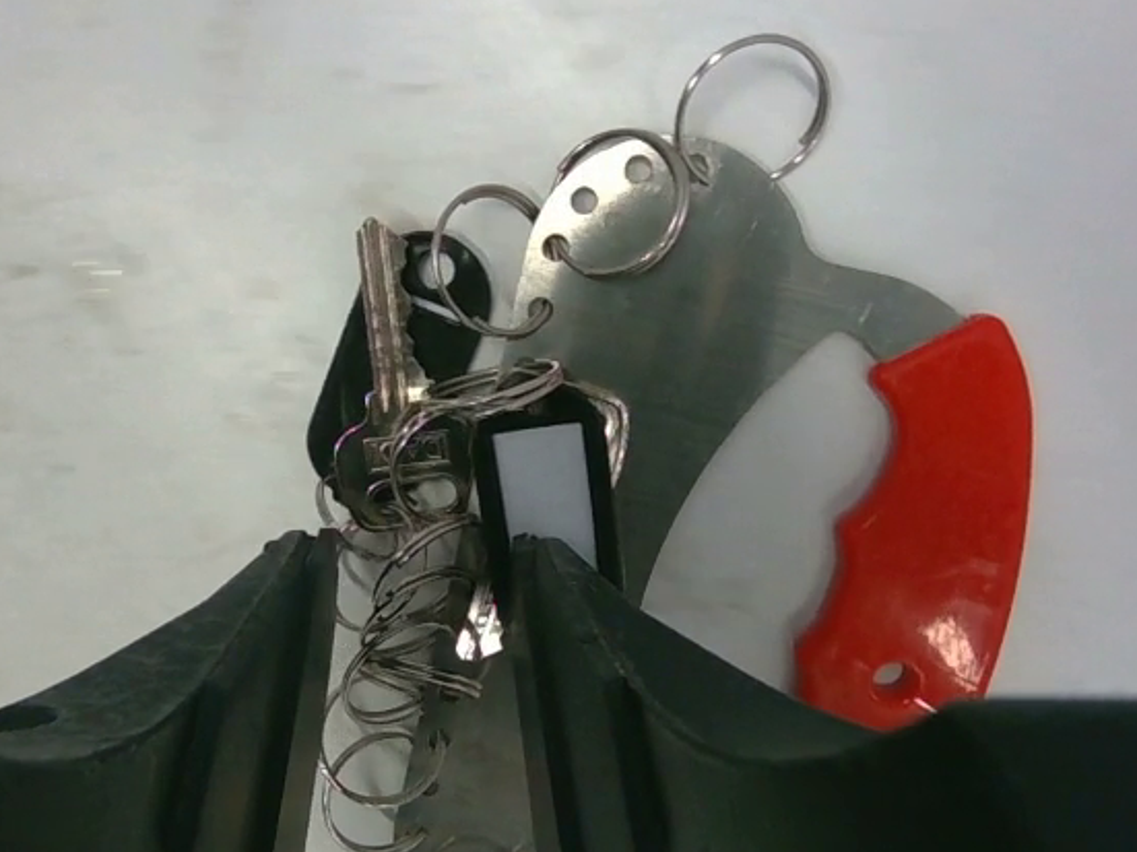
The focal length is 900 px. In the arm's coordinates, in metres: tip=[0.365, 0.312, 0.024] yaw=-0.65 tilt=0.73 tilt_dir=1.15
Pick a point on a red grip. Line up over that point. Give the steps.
Red grip: pixel (902, 640)
Spot straight below the gripper: (428, 541)
Offset right in the image ≈ 0.078 m
Offset up in the image ≈ -0.012 m
Image right, in the arm's axes = (cos(yaw), sin(yaw)) = (cos(-0.65), sin(-0.65)) = (0.796, -0.605)
Image up, in the arm's axes = (-sin(yaw), cos(yaw)) = (0.605, 0.796)
Move = offset right × image right + offset up × image up = 0.078 × (0.796, -0.605) + (-0.012) × (0.605, 0.796) = (0.055, -0.057) m
New position = tip + move = (0.365, 0.312) + (0.055, -0.057) = (0.420, 0.255) m
Length of the move = √(0.055² + (-0.057)²) = 0.079 m
Lined up to begin with (within 0.02 m)? 0.079 ≥ 0.02, so no
